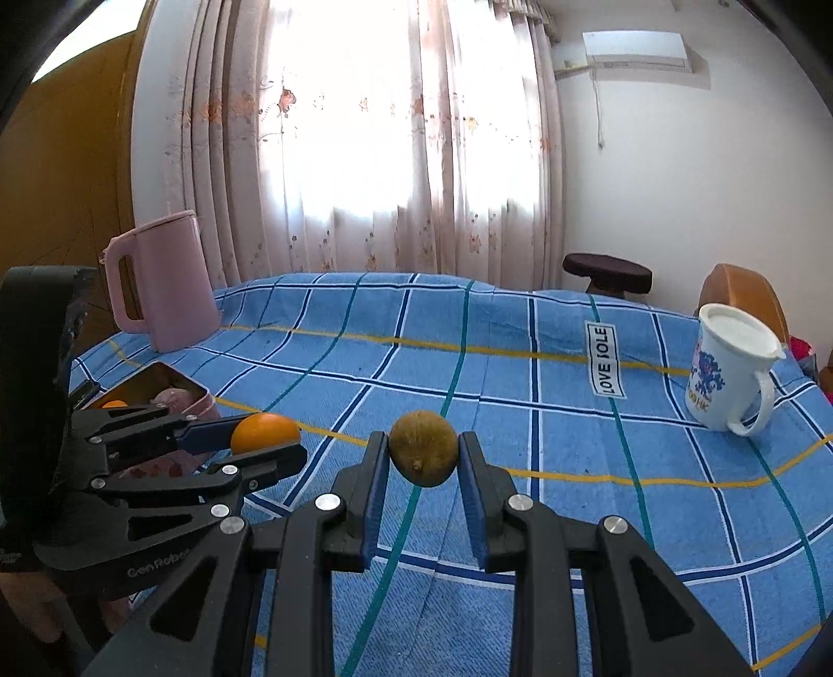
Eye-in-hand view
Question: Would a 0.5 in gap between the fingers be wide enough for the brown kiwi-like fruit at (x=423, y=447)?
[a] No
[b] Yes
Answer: [a]

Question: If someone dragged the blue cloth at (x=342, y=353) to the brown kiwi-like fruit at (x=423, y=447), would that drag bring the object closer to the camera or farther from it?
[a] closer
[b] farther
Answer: [a]

